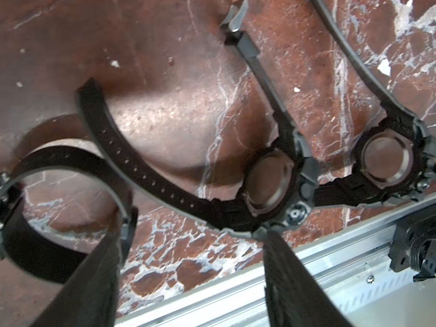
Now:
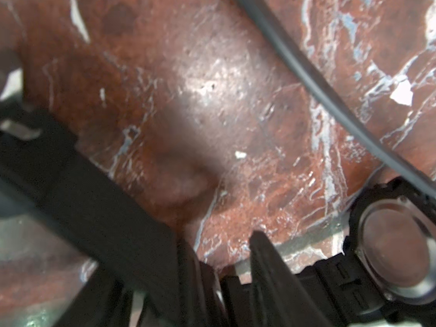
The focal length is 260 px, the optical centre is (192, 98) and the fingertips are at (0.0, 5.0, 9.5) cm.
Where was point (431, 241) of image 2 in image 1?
[403, 148]
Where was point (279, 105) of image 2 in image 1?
[319, 62]
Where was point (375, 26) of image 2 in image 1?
[367, 24]
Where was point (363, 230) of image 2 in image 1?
[364, 155]
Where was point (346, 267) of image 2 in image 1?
[354, 180]
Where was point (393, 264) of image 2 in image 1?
[383, 169]
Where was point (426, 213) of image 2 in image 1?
[400, 133]
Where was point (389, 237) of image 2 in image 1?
[380, 155]
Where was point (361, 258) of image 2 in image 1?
[364, 173]
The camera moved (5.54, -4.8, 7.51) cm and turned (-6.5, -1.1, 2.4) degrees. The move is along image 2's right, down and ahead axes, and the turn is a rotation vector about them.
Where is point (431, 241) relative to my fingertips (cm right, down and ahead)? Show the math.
Same point in image 1: (403, 148)
Lens distortion: small
Corrected for the turn = (403, 148) rotated by (6.5, 1.1, -2.4) degrees = (410, 110)
Disparity in y = 110 - 241 = -131 px
Pixels from centre = 110 - 98 = 12 px
Depth = (focal length * move down - pixels from centre * move ahead) / disparity = (260 * (-4.8) - 12 * 7.51) / (-131) = (-1248 - 90.12) / (-131) = -1338.12 / (-131) = 10.2 cm
Right of the camera ~ 9.5 cm
Down from the camera ~ 5.2 cm
Offset = (right, down, depth) - fingertips = (9.5, 5.2, 10.2) - (0.0, 5.0, 9.5) = (9.5, 0.2, 0.7) cm
Would the fingertips close on that exact spot? no
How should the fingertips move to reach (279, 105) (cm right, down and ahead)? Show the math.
Same point in image 1: (319, 62)
Lens distortion: small
Corrected for the turn = (319, 62) rotated by (6.5, 1.1, -2.4) degrees = (326, 25)
Disparity in y = 25 - 105 = -80 px
Pixels from centre = 25 - 98 = -73 px
Depth = (focal length * move down - pixels from centre * move ahead) / disparity = (260 * (-4.8) - (-73) * 7.51) / (-80) = (-1248 - (-548.23)) / (-80) = -699.77 / (-80) = 8.7 cm
Right of the camera = (x - centre x) * depth / focal length = (279 - 192) * 8.7 / 260 = 2.9 cm
Down from the camera = (y - centre y) * depth / focal length = (105 - 98) * 8.7 / 260 = 0.2 cm
Offset = (right, down, depth) - fingertips = (2.9, 0.2, 8.7) - (0.0, 5.0, 9.5) = (2.9, -4.8, -0.8) cm
Would the fingertips close on that exact spot? no
